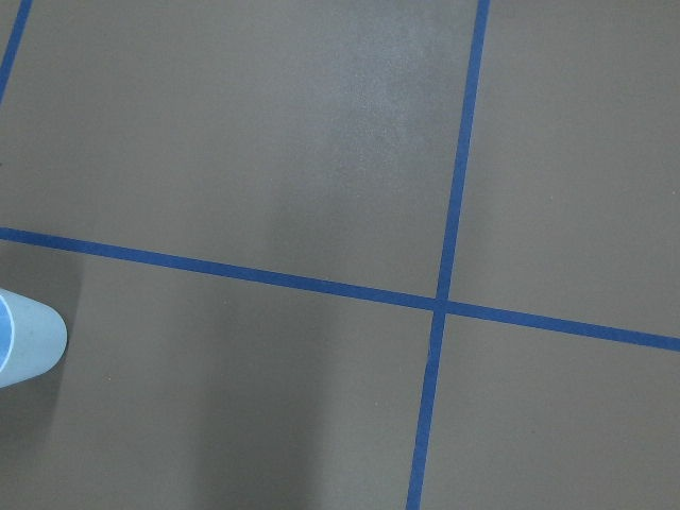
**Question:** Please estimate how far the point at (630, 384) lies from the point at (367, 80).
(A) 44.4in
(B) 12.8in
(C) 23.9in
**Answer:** B

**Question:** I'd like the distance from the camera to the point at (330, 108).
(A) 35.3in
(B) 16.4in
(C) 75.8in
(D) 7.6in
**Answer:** B

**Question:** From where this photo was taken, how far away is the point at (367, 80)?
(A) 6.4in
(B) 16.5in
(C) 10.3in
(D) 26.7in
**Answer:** B

